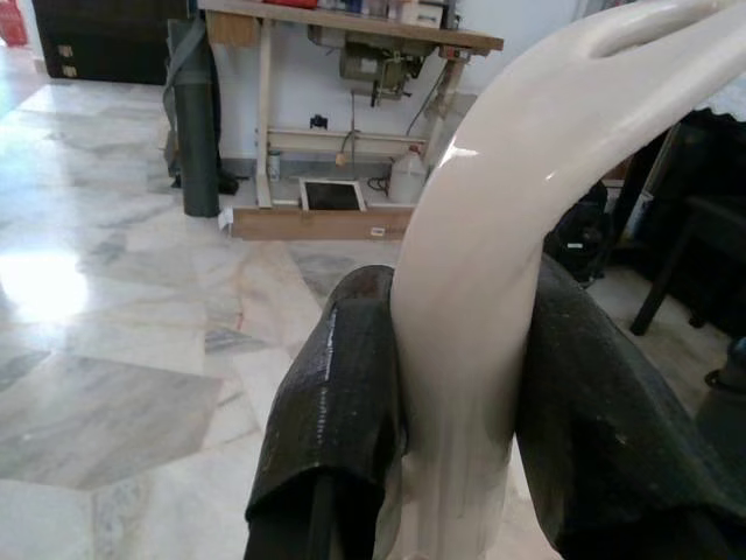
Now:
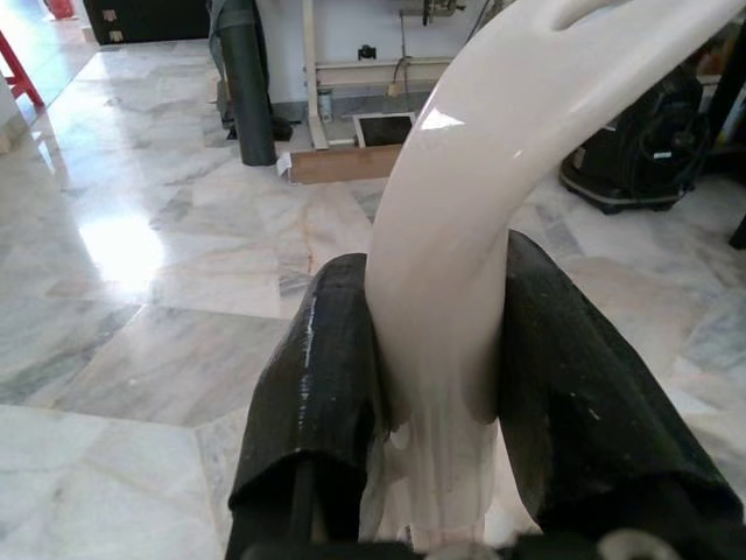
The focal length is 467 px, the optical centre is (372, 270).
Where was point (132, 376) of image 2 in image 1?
[28, 430]
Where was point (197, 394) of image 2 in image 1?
[100, 453]
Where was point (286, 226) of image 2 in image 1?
[220, 281]
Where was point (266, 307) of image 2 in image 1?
[188, 363]
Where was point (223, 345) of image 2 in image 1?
[136, 401]
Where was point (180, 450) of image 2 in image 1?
[69, 517]
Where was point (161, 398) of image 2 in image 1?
[58, 456]
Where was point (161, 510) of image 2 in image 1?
out of view
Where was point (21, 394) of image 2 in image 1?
out of view
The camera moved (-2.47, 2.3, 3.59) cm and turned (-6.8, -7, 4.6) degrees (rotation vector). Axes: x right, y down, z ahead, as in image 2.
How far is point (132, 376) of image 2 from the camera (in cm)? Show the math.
Match in image 1: (28, 430)
Lens distortion: small
Corrected for the turn = (28, 430) rotated by (6.8, 7, -4.6) degrees = (129, 383)
Parallax in y = 383 − 376 = 7 px, too small to triangulate
Depth ≈ 92.7 cm
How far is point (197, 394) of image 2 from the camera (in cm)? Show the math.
Match in image 1: (100, 453)
Lens distortion: small
Corrected for the turn = (100, 453) rotated by (6.8, 7, -4.6) degrees = (192, 400)
Parallax in y = 400 − 394 = 6 px, too small to triangulate
Depth ≈ 89.6 cm
